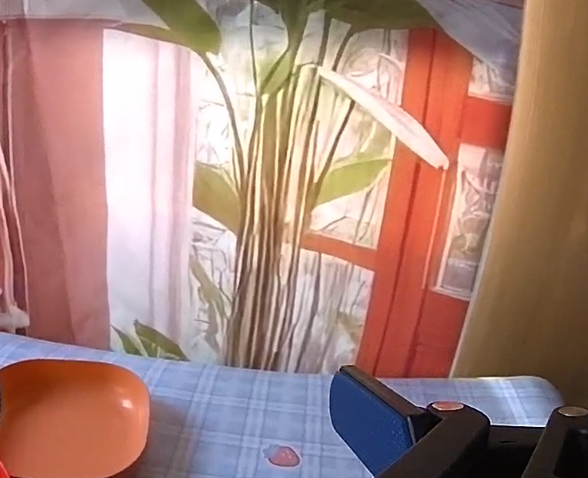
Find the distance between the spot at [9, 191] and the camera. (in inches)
Roughly 23.1 inches

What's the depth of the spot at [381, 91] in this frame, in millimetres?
Roughly 512 millimetres

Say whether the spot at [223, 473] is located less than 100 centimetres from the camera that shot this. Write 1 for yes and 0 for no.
1

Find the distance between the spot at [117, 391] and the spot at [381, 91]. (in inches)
Roughly 14.0 inches

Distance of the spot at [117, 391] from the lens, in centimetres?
Roughly 47.8 centimetres

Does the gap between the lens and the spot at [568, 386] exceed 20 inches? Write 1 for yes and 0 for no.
1

